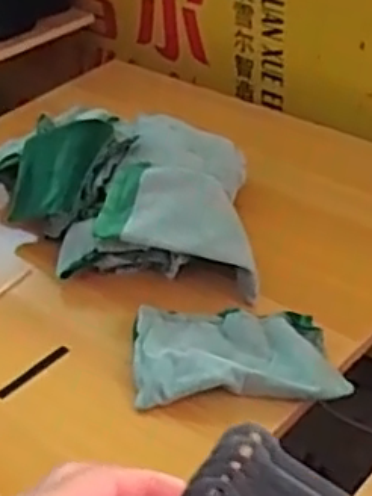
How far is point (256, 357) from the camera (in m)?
0.693
